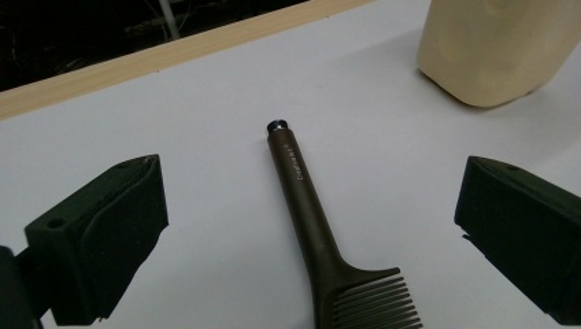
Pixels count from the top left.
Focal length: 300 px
Query: How wide must the gripper open to fit around the handle?
Result: Approx. 1.7 cm
Query: How far off is the handle from whoever took this picture?
Result: Approx. 15.1 cm
